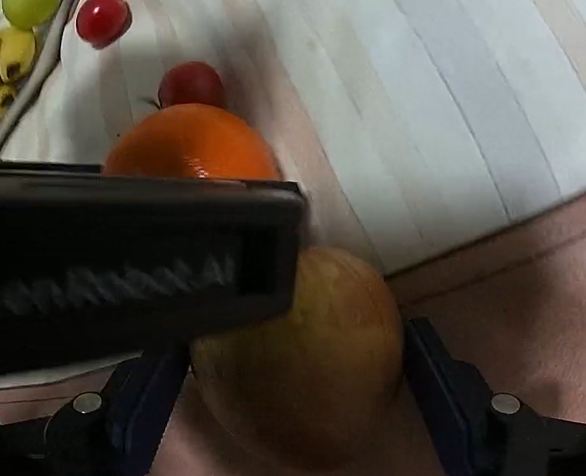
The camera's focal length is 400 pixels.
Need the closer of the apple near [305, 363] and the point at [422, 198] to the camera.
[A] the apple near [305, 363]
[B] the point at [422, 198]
A
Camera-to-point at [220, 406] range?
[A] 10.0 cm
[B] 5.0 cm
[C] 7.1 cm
A
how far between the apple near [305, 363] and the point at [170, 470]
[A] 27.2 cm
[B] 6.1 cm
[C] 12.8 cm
C
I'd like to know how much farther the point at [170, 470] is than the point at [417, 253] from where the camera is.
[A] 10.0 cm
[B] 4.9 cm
B
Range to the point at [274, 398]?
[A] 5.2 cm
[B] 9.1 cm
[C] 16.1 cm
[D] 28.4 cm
B
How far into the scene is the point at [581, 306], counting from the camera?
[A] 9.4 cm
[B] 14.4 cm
A
